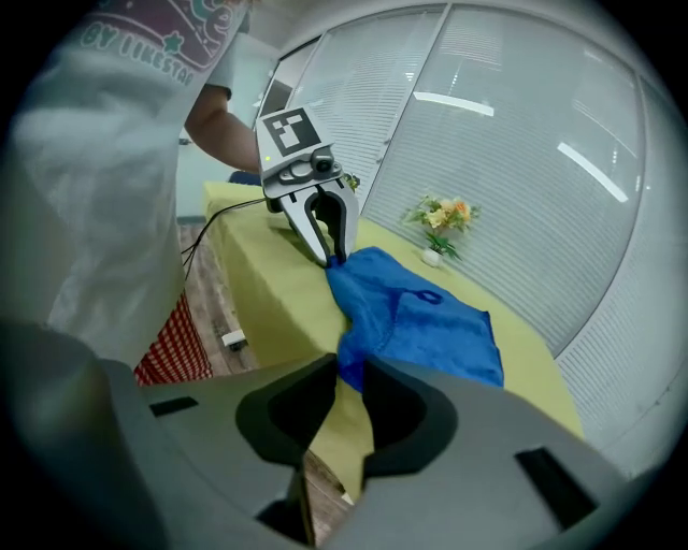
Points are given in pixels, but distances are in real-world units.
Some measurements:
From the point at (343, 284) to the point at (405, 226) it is 57.5 cm.
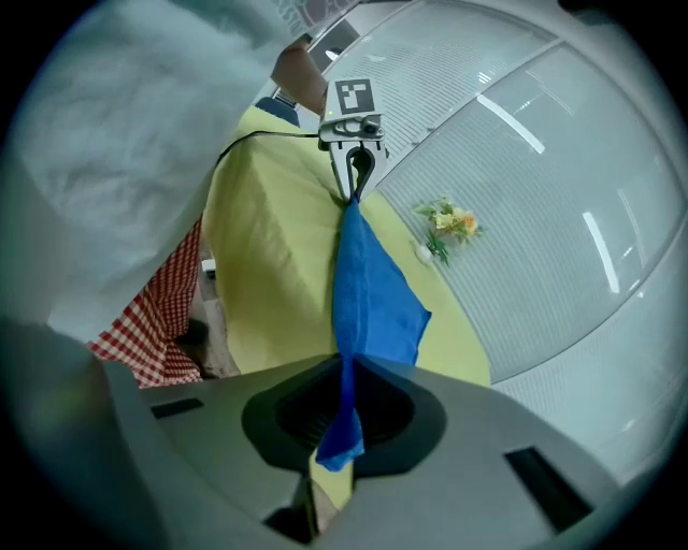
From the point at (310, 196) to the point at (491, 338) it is 79.4 cm.
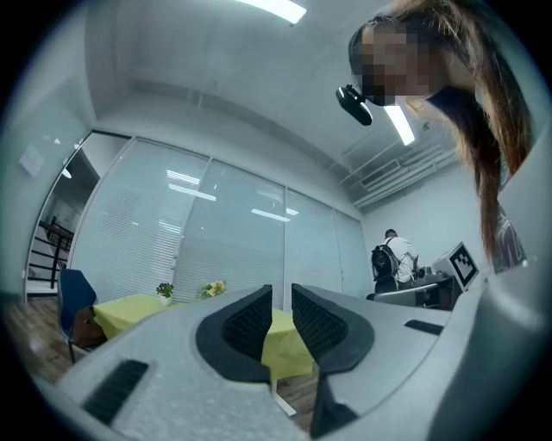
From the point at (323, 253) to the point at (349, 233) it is 99.6 cm.
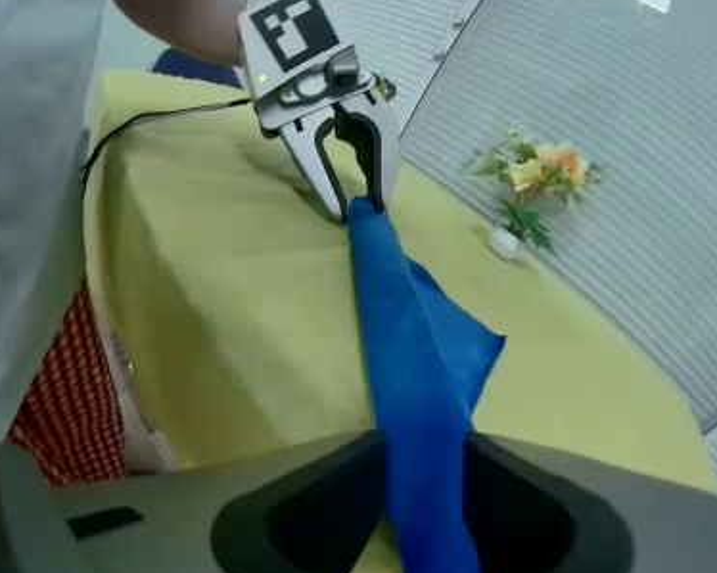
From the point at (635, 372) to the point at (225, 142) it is 66.5 cm.
